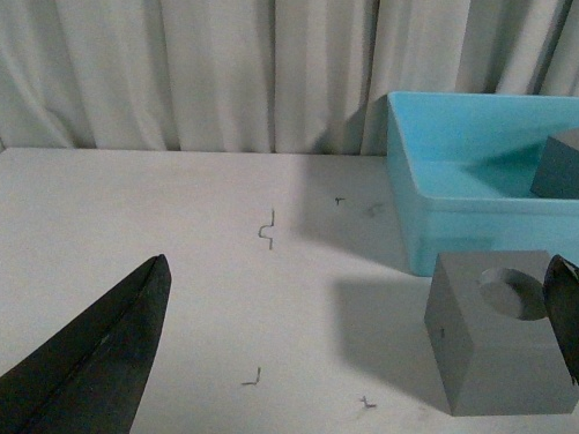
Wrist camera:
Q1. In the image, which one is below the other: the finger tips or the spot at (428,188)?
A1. the finger tips

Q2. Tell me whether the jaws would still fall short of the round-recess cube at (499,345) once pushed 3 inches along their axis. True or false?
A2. true

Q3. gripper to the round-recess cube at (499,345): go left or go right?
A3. right

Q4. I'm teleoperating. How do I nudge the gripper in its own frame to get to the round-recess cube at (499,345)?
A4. 4.6 inches to the right, 7.1 inches down, 4.7 inches forward

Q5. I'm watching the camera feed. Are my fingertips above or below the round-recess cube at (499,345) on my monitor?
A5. above

